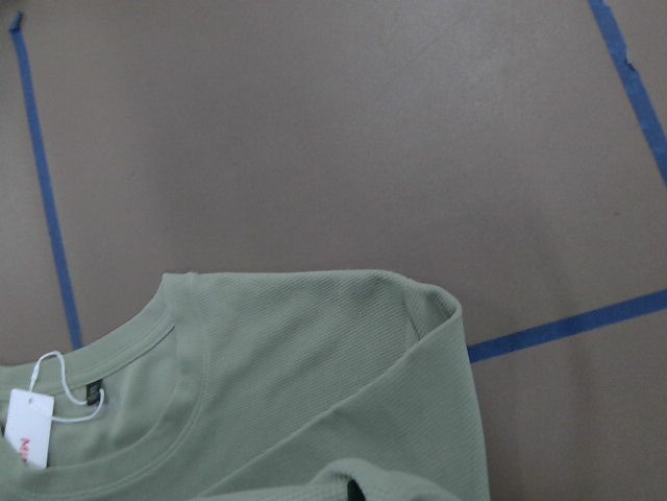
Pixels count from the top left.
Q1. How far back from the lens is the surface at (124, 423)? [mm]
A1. 325 millimetres.

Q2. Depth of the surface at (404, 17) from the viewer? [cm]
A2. 31.7 centimetres.

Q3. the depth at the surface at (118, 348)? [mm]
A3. 334 millimetres.

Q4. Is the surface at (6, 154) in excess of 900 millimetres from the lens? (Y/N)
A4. N.

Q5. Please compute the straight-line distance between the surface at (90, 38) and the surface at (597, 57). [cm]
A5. 36.2 centimetres.

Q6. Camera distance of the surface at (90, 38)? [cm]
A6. 37.5 centimetres.

